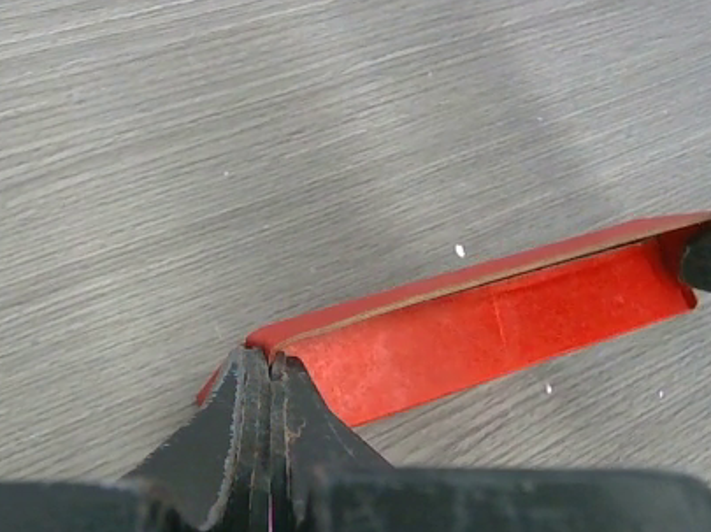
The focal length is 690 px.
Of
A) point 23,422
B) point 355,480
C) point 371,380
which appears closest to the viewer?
point 355,480

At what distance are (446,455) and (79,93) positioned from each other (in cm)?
18.8

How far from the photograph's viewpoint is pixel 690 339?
29.5 cm

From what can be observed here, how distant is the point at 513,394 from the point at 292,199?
0.360ft

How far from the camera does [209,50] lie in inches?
10.92

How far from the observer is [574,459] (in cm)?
26.3

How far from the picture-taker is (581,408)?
0.875 feet

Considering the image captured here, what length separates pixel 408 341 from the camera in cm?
16.3

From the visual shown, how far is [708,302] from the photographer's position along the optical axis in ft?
1.005

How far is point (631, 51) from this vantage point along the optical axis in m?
0.352

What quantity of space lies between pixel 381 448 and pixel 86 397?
0.327ft

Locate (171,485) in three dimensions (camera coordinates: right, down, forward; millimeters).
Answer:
(-21, 25, 76)

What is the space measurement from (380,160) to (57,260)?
131 mm

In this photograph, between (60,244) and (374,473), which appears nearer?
(374,473)

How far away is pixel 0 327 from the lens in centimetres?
21.1

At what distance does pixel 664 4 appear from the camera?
0.373 m

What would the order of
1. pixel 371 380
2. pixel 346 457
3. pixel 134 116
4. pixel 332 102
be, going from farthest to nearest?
pixel 332 102, pixel 134 116, pixel 371 380, pixel 346 457

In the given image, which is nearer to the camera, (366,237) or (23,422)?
(23,422)

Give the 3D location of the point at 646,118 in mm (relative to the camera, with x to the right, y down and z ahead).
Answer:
(135, -68, 337)

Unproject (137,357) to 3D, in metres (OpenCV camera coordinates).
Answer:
(-0.072, 0.030, 0.222)

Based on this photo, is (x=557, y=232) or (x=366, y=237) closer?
(x=366, y=237)

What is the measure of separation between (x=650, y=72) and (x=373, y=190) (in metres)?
0.167

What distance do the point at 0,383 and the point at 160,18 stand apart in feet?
0.517
